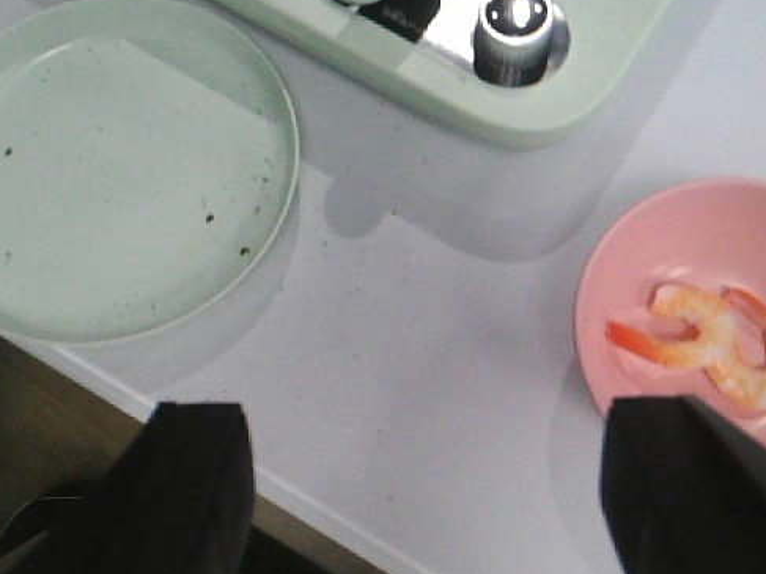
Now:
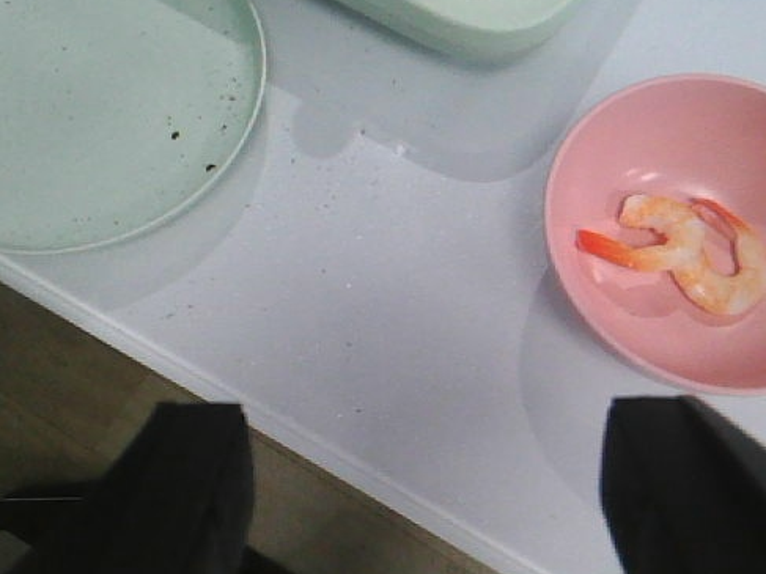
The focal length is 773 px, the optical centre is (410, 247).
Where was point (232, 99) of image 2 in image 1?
[265, 181]
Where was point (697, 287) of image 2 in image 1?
[728, 381]
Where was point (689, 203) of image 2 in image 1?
[721, 292]
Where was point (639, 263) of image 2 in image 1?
[669, 359]
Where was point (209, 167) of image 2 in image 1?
[243, 251]
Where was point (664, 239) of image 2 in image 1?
[695, 332]
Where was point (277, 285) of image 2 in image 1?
[310, 371]
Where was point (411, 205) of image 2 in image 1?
[441, 289]
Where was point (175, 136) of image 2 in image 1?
[210, 219]
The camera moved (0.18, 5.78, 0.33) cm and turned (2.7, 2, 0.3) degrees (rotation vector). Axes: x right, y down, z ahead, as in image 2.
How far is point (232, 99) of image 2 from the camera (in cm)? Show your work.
Match in image 1: (265, 181)
Lens distortion: small
With the camera's turn undone = (265, 181) rotated by (-2.7, -2, -0.3) degrees = (237, 218)
Shift in y = 218 - 99 = 119 px
Pixels from centre = 218 - 247 = -29 px
Depth = (focal length · move down - pixels from centre · move ahead) / shift = (773 · 5.78 - (-29) · 0.33) / 119 = (4467.94 - (-9.57)) / 119 = 4477.51 / 119 = 37.6 cm
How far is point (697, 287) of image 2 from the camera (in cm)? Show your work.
Match in image 1: (728, 381)
Lens distortion: small
With the camera's turn undone = (728, 381) rotated by (-2.7, -2, -0.3) degrees = (700, 415)
Shift in y = 415 - 287 = 128 px
Pixels from centre = 415 - 247 = 168 px
Depth = (focal length · move down - pixels from centre · move ahead) / shift = (773 · 5.78 - 168 · 0.33) / 128 = (4467.94 - 55.44) / 128 = 4412.5 / 128 = 34.5 cm
